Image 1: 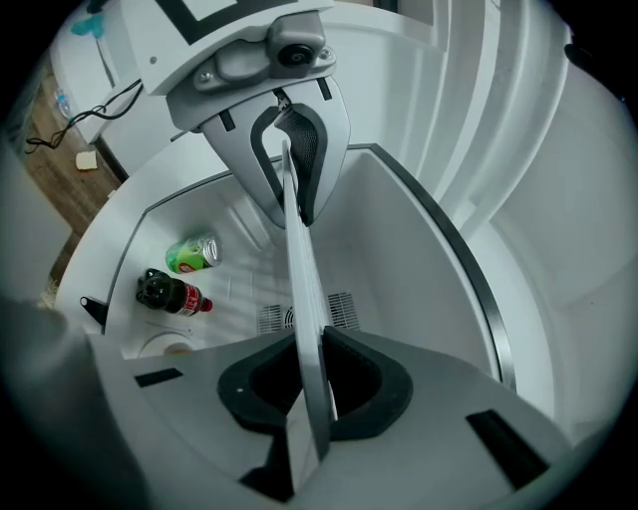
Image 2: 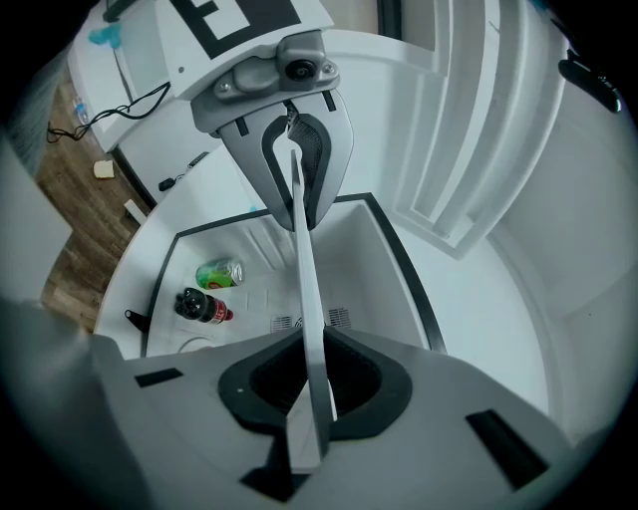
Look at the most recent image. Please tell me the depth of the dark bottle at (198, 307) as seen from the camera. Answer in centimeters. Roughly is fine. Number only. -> 24
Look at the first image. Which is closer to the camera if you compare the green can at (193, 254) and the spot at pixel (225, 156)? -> spot at pixel (225, 156)
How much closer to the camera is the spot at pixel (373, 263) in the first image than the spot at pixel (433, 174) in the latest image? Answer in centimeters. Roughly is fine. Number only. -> 58
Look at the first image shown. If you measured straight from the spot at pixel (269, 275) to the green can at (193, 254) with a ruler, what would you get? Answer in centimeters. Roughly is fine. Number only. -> 17
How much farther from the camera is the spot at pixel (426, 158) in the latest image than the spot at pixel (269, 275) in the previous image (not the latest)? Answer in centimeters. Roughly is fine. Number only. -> 42
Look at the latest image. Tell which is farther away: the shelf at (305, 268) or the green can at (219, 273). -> green can
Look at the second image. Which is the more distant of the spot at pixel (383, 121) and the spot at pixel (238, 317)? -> spot at pixel (383, 121)
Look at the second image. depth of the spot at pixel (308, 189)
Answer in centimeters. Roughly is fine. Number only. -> 12
